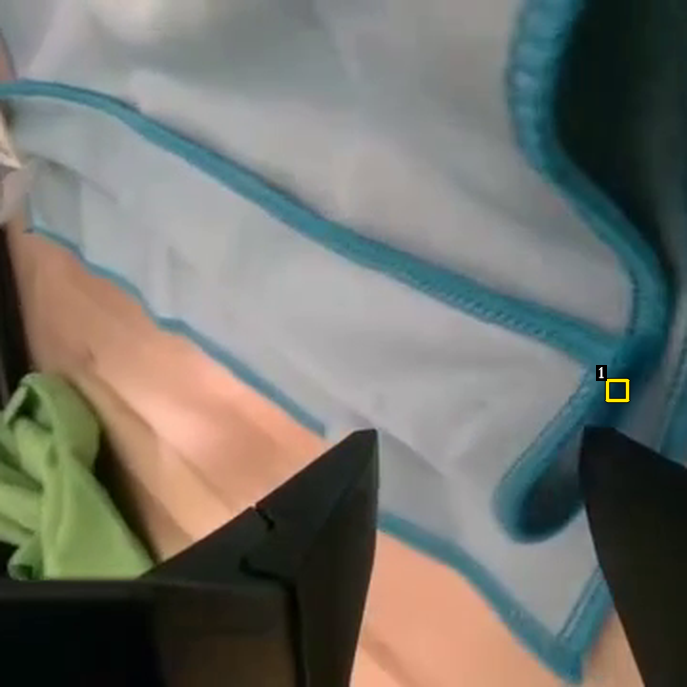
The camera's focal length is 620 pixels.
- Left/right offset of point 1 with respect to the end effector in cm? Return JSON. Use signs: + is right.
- {"right_cm": 2.4}
